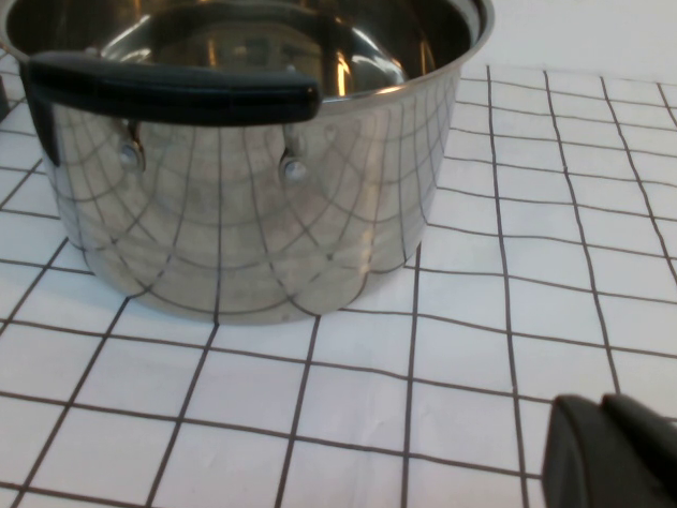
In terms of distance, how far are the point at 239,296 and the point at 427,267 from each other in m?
0.109

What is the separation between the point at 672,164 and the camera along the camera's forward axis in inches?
17.48

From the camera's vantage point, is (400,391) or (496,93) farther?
(496,93)

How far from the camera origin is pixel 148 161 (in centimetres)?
24.8

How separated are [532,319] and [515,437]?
72 millimetres

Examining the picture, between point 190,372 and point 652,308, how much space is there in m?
0.238

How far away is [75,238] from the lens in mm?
319

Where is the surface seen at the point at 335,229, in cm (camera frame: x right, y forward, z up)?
(-0.1, 28.8, 1.1)

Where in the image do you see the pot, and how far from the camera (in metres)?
(244, 169), 0.247 metres

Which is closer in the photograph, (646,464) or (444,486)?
(646,464)

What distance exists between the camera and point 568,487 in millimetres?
102

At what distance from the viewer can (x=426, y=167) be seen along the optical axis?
0.310m

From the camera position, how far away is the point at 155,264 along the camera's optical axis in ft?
0.960

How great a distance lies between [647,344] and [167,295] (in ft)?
0.773

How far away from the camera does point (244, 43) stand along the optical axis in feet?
1.364

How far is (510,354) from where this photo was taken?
12.37 inches

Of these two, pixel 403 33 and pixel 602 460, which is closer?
pixel 602 460

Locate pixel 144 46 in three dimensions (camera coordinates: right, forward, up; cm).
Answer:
(-11.2, 38.2, 12.0)
